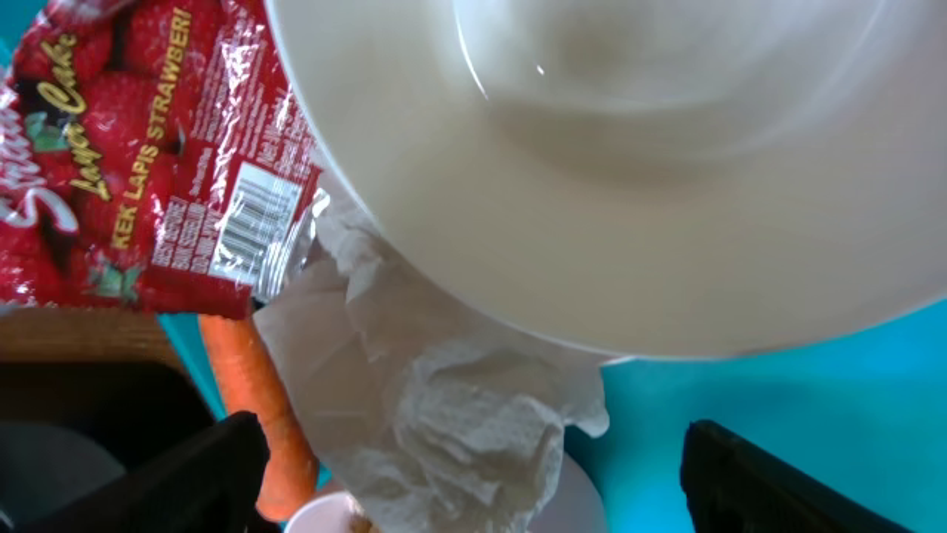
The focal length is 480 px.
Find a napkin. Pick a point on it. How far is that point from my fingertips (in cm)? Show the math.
Where the fingertips would meet: pixel (470, 438), depth ≈ 9.5 cm
Napkin: pixel (438, 399), depth ≈ 9.6 cm
Forward = object depth - fingertip depth = 9.6 - 9.5 = 0.1 cm
Right of the fingertips ≈ -0.6 cm
Down from the fingertips ≈ -0.7 cm
Straight-line distance = √(forward² + right² + down²) = √(0.1² + (-0.6)² + (-0.7)²) = 0.9 cm
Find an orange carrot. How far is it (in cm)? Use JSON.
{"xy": [238, 356], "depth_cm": 16.6}
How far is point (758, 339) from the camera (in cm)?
7.9
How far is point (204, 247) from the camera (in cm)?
12.9
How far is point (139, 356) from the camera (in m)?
0.217
